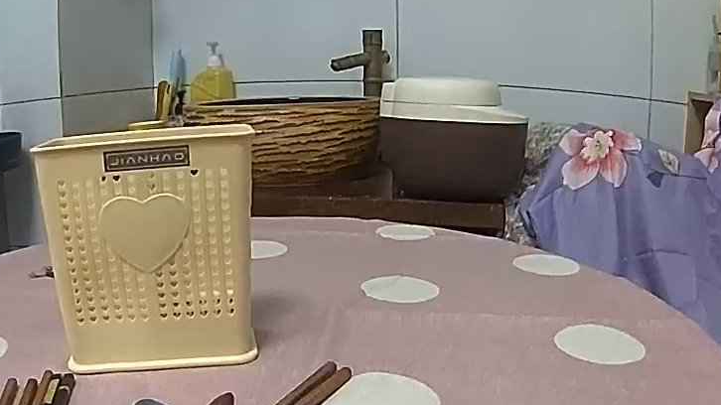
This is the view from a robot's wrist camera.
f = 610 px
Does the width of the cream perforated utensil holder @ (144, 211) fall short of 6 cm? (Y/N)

N

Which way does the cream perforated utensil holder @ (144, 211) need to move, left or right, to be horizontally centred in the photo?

Right

